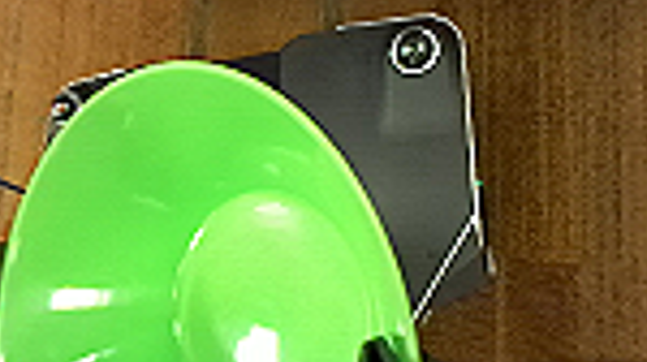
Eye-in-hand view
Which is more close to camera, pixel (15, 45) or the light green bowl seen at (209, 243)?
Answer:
the light green bowl seen at (209, 243)
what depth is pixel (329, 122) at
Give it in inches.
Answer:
~18.1 in
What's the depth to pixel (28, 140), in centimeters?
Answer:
~104.9 cm
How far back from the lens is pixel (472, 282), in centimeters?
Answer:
~43.3 cm
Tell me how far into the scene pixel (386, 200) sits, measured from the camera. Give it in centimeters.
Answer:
~42.0 cm
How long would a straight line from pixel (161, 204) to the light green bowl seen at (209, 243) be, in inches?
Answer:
~1.1 in
